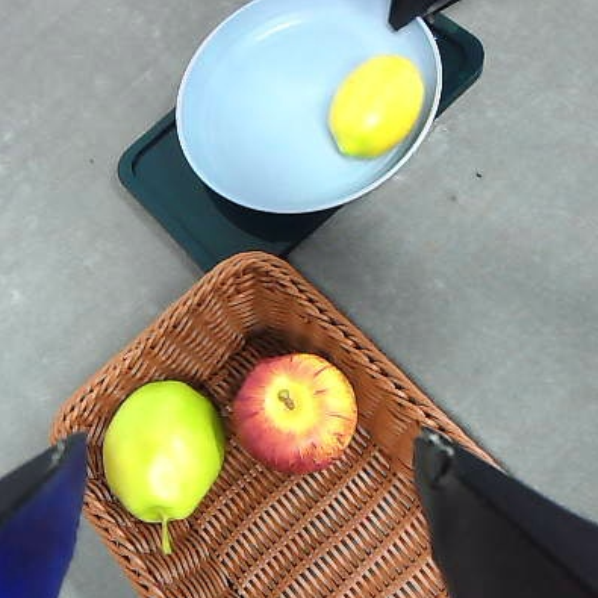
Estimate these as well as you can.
| breadth of the lemon | 7.6 cm |
| farther of the plate and the wicker basket | The plate |
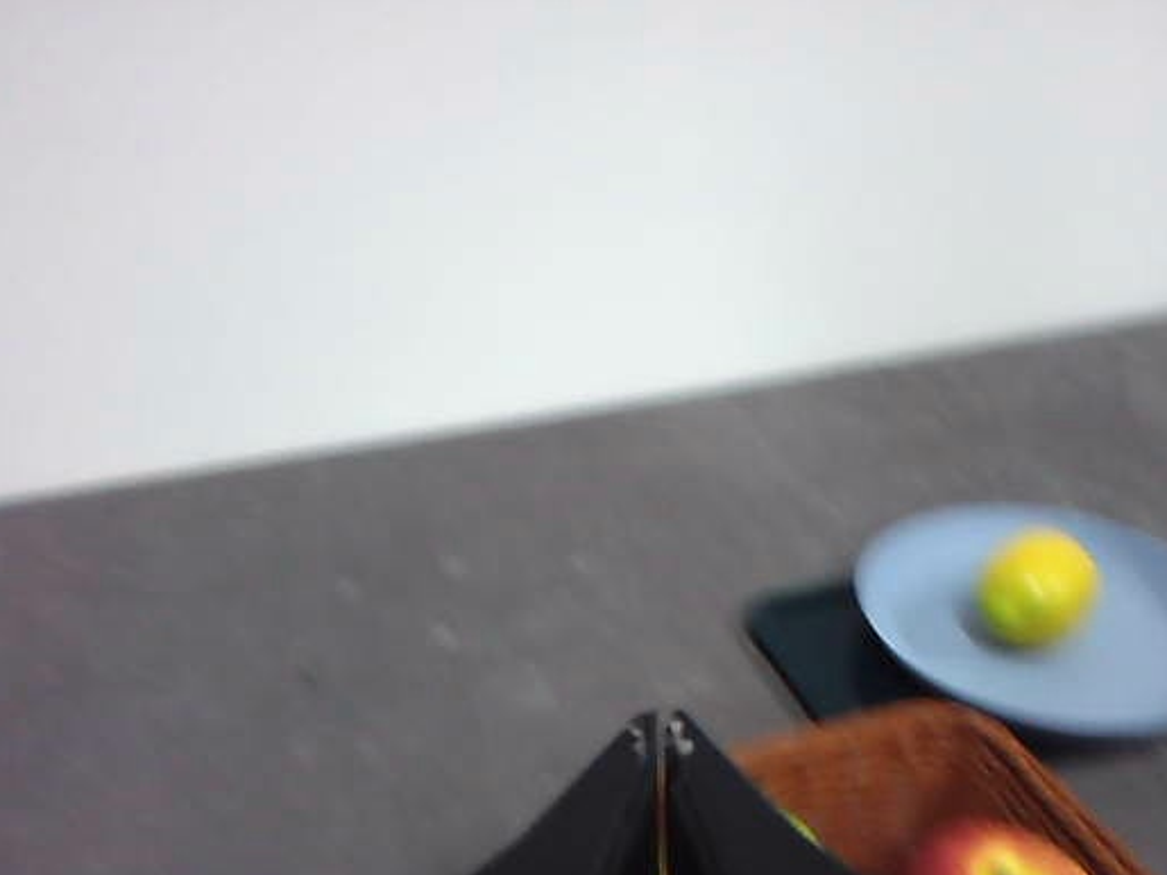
| farther of the lemon and the basket | The lemon |
